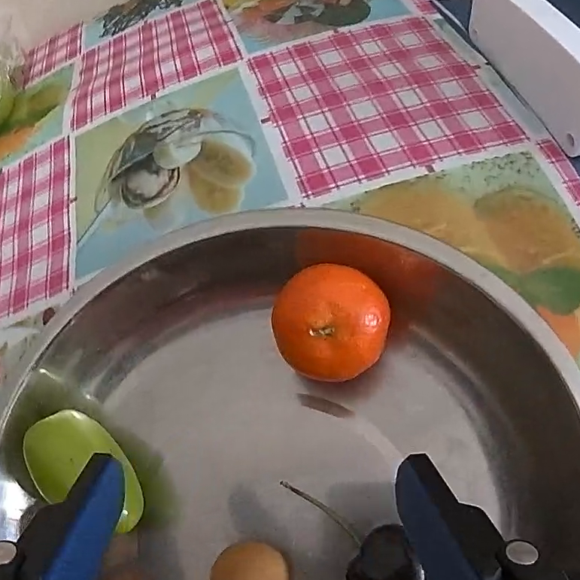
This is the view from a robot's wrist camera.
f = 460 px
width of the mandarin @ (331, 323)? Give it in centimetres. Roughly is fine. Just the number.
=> 4
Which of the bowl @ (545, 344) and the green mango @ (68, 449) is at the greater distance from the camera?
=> green mango
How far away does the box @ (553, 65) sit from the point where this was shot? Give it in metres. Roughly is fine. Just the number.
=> 0.16
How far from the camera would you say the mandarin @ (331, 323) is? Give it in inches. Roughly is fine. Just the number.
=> 6
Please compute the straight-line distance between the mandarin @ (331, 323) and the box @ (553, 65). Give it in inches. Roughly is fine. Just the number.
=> 7
